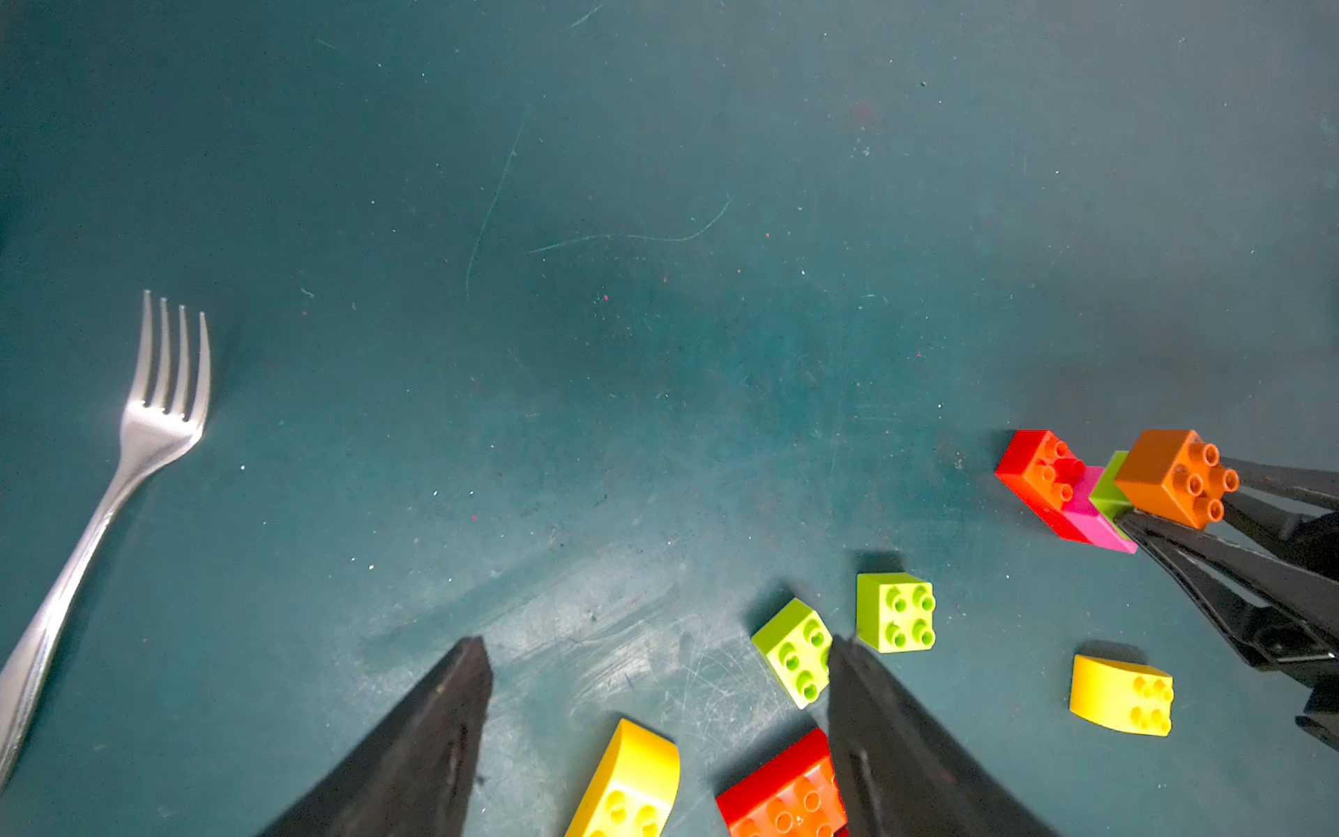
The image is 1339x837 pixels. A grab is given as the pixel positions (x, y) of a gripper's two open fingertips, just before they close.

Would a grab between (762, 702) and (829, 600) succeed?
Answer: Yes

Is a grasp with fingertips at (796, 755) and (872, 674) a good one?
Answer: No

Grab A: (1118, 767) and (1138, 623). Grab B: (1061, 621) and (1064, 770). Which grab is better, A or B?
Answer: A

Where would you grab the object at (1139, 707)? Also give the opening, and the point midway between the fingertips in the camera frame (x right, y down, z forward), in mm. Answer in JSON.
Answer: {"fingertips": [[1115, 744], [1123, 643]], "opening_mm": 55, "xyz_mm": [273, 161, 280]}

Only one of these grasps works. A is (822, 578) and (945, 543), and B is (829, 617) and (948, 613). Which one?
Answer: B

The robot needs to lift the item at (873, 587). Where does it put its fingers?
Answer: [[842, 589], [937, 624]]

